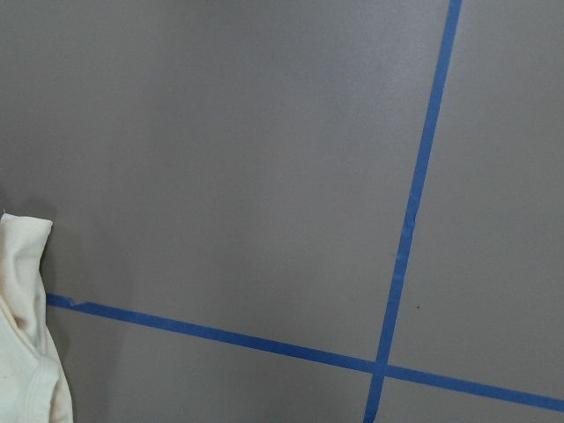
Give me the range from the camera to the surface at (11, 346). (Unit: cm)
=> 32.1
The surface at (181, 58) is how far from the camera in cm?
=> 35.2
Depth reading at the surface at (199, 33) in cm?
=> 35.2
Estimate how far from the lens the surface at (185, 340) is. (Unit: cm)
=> 34.3
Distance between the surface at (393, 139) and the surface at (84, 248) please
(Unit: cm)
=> 27.9
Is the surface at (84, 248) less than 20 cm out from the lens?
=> No.
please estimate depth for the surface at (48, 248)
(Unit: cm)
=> 34.7
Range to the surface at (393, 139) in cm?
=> 34.7
